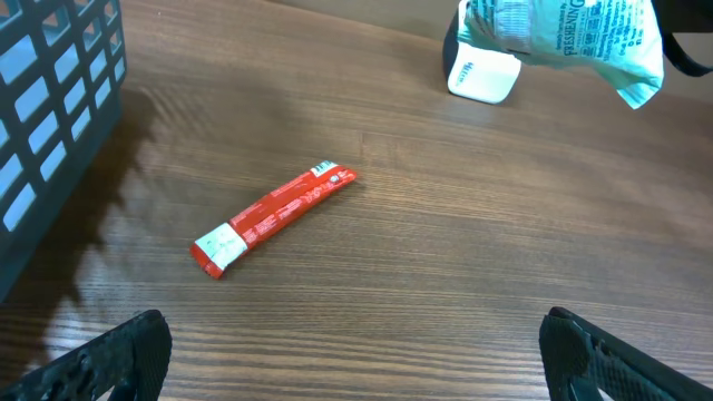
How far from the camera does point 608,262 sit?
0.356m

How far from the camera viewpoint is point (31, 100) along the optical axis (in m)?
0.183

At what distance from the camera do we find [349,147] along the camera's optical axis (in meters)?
0.372

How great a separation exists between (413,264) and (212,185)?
17.9 cm

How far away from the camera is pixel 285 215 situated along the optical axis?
280 millimetres

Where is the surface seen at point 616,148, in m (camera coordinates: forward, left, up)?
(0.510, -0.369, 0.074)

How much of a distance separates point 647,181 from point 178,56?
1.988ft

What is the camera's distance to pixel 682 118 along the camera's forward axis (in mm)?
643

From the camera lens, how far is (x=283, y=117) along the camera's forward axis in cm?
37.7

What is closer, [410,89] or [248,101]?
[248,101]

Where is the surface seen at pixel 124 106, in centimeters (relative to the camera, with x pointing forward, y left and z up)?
(33.2, 21.6, 8.8)

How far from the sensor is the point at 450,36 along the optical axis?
0.516 meters

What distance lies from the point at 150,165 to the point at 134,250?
0.081 metres

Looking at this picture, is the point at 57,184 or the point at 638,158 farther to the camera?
the point at 638,158

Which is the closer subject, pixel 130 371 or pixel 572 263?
pixel 130 371

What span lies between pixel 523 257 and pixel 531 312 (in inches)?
2.14

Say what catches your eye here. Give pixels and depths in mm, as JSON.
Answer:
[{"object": "scanner", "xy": [482, 76], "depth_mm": 469}, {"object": "pouch", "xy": [568, 40], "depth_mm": 123}, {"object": "basket wall", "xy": [46, 100], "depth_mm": 194}]

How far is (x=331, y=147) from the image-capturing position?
0.365 metres
